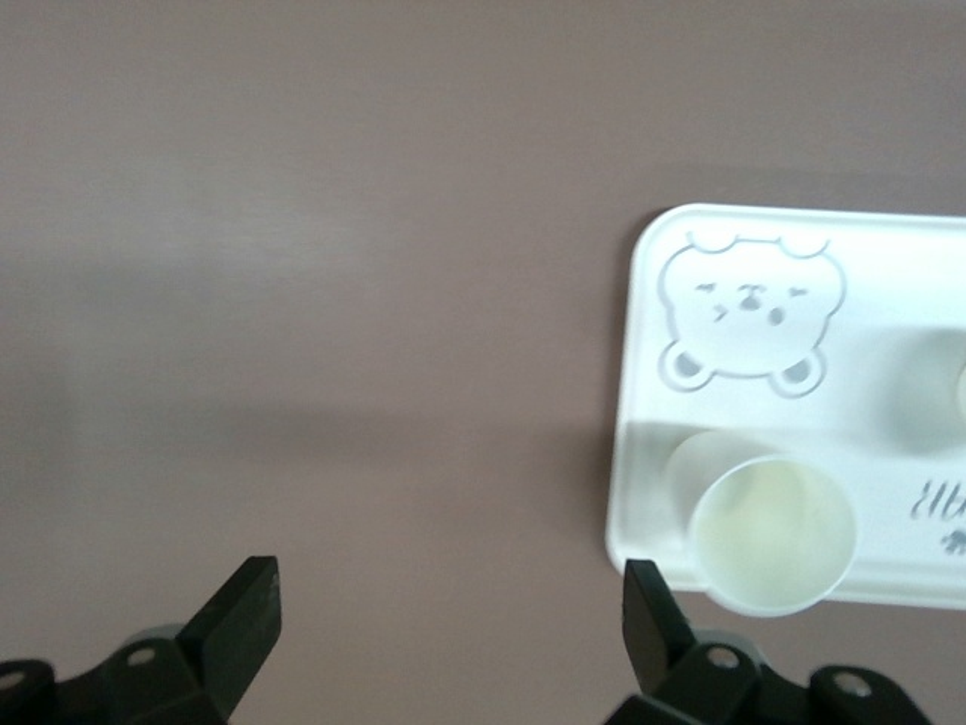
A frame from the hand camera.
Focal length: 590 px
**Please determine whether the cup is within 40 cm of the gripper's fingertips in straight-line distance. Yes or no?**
Yes

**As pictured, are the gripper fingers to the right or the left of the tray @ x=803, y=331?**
left

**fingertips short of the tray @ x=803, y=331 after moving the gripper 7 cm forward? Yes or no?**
Yes

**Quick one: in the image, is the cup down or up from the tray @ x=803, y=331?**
down

